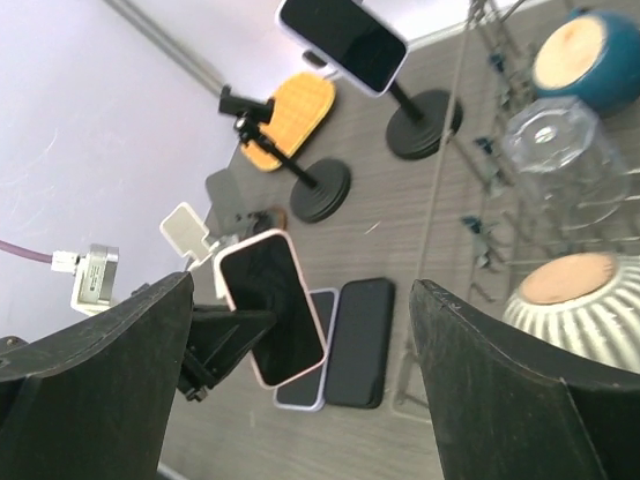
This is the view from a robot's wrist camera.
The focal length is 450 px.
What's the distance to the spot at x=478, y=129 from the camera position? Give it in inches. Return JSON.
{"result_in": 22.1}
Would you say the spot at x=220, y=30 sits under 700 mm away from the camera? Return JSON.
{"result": false}
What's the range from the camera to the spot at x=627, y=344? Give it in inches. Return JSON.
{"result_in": 9.8}
